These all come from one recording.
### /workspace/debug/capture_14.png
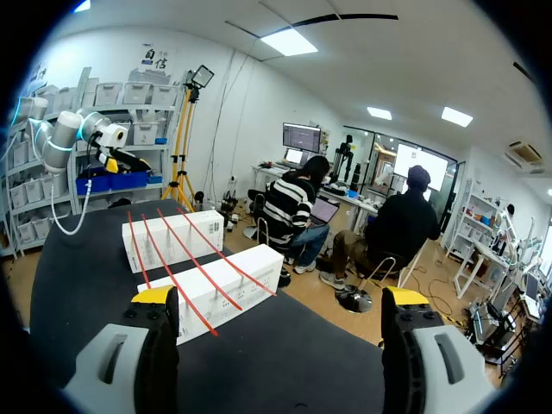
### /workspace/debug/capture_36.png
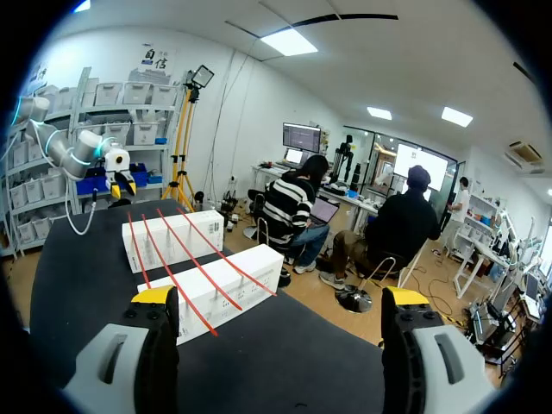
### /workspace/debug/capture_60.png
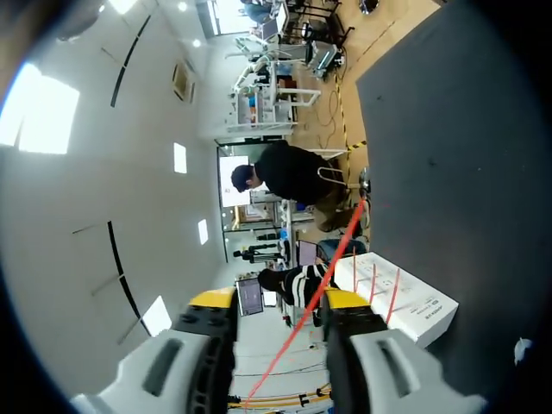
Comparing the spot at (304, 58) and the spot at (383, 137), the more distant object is the spot at (304, 58).
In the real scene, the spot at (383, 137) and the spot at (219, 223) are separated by 6.1 m, point to point.
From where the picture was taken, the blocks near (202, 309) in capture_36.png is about 0.2 m away.
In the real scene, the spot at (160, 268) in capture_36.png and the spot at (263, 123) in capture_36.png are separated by 3.3 m, point to point.
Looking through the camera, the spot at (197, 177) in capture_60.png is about 4.2 m away.
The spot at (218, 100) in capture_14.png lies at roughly 2.3 m from the camera.
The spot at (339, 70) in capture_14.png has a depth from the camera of 2.3 m.
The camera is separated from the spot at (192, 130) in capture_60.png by 3.7 m.
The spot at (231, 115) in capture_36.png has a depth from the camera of 2.6 m.
